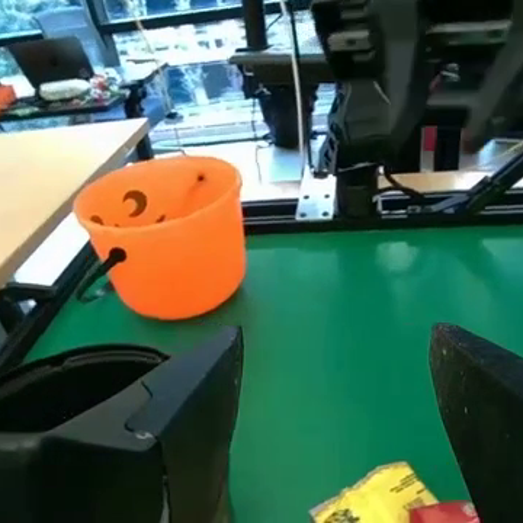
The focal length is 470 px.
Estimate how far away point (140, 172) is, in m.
0.556
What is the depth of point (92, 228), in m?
0.435
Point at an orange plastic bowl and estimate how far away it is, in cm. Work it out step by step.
Pixel: (192, 223)
Endpoints: (91, 244), (243, 233)
Apparent span = √((243 − 91)² + (244 − 233)²) = 152 px
Actual span ≈ 15.0 cm
Depth = focal length × actual span / apparent span = 470 × 15.0 / 152 = 46.4 cm
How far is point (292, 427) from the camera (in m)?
0.386
